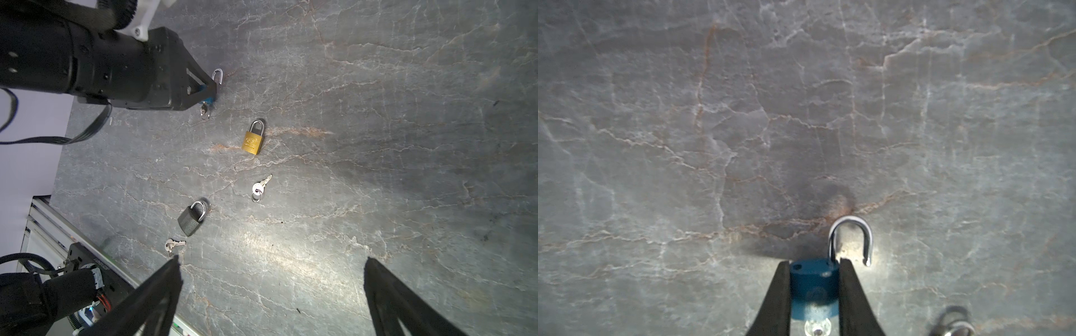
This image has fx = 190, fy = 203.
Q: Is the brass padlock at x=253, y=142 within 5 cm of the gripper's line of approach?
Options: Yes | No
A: Yes
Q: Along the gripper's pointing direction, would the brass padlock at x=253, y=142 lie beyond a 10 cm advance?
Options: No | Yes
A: Yes
